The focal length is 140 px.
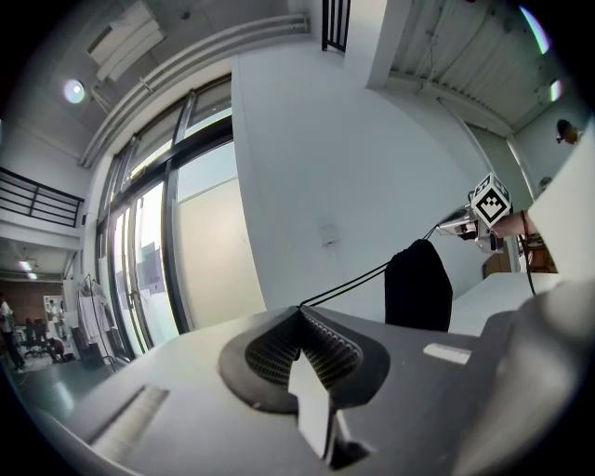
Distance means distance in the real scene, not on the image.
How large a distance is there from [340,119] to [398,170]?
51.1 centimetres

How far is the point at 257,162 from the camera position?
75.4cm

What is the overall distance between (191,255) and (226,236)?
16.52 inches

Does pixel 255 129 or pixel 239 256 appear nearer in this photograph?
pixel 255 129

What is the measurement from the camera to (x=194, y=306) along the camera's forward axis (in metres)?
1.050

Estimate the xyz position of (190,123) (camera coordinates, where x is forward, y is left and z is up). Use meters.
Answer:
(1.490, 1.650, 1.765)

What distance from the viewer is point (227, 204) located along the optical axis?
1.134 m

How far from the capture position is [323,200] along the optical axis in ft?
2.274

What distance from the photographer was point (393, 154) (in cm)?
69.4

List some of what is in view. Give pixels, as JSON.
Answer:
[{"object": "thin black cord", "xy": [357, 279]}]

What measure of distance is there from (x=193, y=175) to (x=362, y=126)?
1649mm

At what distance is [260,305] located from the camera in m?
0.973

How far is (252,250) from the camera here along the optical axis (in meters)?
0.662

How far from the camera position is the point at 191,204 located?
1194mm

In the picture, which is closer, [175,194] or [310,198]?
[310,198]

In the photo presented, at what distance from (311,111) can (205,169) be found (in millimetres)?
1172

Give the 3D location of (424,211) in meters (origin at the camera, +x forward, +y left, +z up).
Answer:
(0.630, -0.727, 0.145)

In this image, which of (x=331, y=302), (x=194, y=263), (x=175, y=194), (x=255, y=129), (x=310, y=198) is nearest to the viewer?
(x=331, y=302)
